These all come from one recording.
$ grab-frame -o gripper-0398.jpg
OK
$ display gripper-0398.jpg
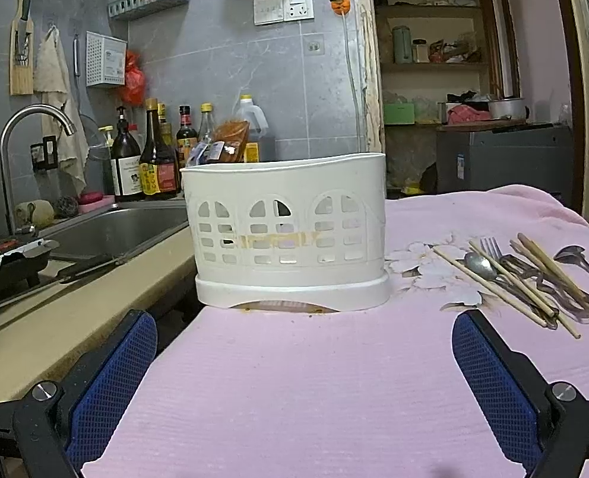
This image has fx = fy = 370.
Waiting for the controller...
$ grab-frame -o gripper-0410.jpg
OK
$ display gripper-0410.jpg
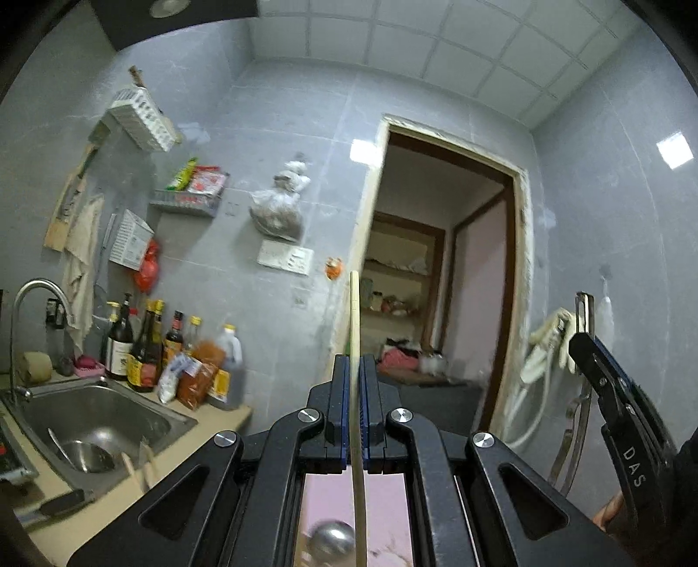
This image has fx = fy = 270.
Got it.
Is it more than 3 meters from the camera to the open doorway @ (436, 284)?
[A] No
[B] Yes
[A] No
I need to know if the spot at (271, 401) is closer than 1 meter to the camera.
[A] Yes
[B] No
[A] Yes
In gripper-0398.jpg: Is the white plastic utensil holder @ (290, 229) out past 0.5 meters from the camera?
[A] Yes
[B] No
[B] No
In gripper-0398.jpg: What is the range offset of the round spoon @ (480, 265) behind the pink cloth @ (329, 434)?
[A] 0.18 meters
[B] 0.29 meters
[A] 0.18 meters
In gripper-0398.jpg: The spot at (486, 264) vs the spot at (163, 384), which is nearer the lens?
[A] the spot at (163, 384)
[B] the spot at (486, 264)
[A] the spot at (163, 384)
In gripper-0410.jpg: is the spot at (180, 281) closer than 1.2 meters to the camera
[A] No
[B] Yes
[B] Yes
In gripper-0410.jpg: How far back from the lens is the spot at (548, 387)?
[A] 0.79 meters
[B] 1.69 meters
[A] 0.79 meters
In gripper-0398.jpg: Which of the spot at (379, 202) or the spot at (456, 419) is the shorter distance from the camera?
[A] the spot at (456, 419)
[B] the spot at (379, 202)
[A] the spot at (456, 419)
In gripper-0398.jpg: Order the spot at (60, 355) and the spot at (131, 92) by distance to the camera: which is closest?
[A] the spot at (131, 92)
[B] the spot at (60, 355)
[B] the spot at (60, 355)
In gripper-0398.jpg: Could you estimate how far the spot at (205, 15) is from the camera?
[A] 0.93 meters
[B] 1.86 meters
[A] 0.93 meters
